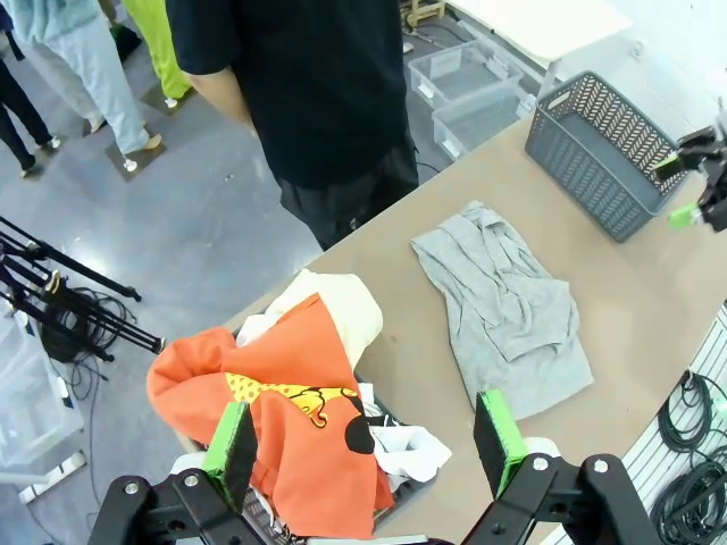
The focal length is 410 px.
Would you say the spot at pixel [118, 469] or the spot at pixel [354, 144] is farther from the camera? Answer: spot at pixel [118, 469]
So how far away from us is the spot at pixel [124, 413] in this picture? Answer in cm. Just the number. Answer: 142.3
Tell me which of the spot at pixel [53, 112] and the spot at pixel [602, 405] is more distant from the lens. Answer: spot at pixel [53, 112]
